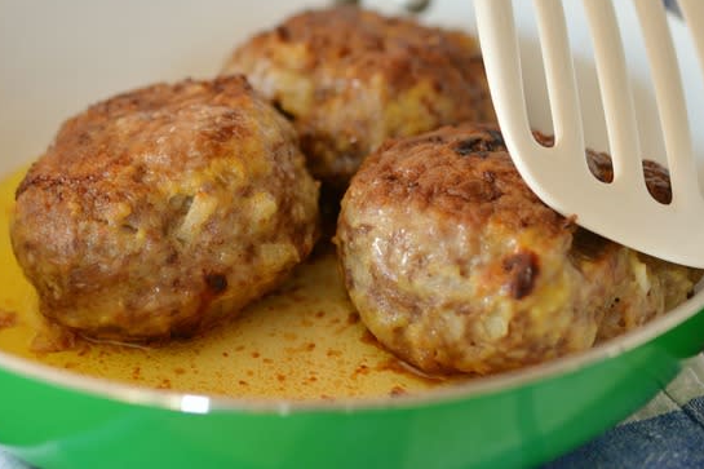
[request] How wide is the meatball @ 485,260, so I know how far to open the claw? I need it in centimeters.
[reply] ~6.8 centimeters.
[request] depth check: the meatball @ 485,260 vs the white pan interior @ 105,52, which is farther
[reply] The white pan interior.
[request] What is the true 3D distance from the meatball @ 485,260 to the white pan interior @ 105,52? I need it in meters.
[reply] ~0.178 meters.
